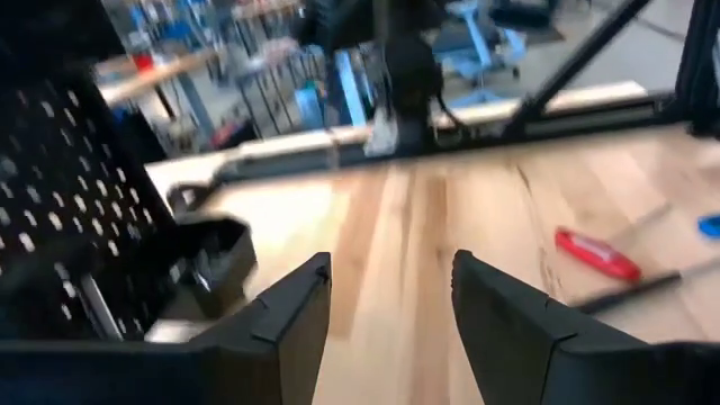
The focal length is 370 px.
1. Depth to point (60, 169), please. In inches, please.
12 inches.
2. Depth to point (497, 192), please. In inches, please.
18 inches.
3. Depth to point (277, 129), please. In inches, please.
125 inches.
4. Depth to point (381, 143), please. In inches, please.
23 inches.
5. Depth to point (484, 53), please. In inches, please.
85 inches.
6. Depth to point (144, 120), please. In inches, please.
125 inches.
